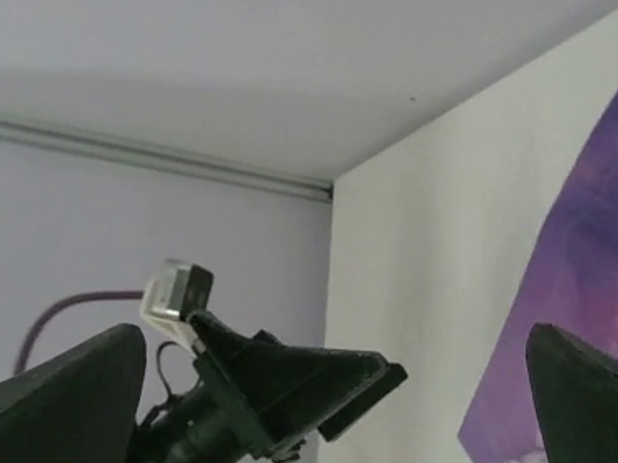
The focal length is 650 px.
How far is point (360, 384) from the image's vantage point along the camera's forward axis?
378 millimetres

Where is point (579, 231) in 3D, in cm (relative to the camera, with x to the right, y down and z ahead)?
(22.2, 0.0, 51.6)

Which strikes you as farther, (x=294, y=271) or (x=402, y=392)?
(x=294, y=271)

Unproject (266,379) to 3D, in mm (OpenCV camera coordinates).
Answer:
(-25, 88, 385)

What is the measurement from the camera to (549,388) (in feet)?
0.429

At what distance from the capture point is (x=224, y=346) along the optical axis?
0.394 metres

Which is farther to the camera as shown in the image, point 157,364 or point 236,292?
point 236,292

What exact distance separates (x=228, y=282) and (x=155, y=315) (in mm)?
543

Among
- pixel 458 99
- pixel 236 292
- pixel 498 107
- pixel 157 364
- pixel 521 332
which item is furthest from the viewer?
pixel 236 292

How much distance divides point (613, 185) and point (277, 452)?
1.072 feet

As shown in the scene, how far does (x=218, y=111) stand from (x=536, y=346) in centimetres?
70.9

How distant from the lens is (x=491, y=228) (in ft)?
2.061

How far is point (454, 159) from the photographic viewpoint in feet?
2.324

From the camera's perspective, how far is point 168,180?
974mm

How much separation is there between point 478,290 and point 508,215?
8.1cm

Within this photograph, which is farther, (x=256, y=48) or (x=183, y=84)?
(x=183, y=84)

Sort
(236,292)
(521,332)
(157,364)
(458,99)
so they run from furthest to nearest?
1. (236,292)
2. (157,364)
3. (458,99)
4. (521,332)

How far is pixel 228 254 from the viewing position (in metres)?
0.988

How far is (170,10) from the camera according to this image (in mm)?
597

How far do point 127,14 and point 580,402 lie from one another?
0.589 meters

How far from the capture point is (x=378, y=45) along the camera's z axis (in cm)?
62.9

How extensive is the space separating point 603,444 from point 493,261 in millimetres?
531

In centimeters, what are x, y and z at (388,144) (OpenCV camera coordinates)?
(10.8, -11.8, 87.5)
